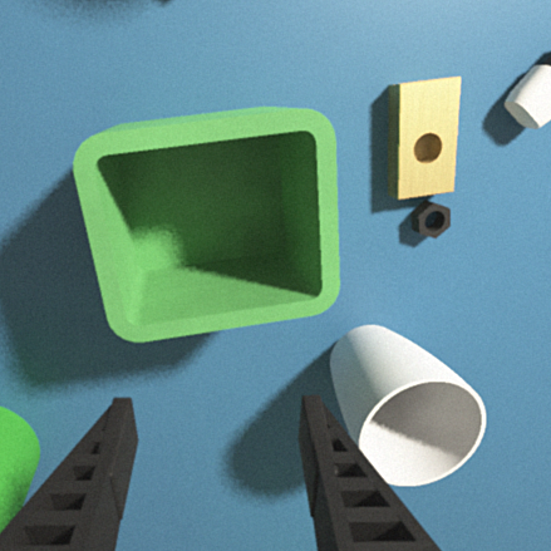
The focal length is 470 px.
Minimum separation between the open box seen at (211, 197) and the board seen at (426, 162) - 2.2 inches
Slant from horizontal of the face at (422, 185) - 0 degrees
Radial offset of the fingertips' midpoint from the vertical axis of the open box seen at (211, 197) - 1.1 inches
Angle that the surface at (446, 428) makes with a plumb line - 4 degrees
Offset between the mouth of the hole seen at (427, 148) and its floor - 0.5 inches
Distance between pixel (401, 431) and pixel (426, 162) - 6.3 inches
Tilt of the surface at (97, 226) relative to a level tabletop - 0 degrees
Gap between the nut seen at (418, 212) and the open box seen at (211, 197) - 2.8 inches
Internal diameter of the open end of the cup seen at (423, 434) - 2.5 inches
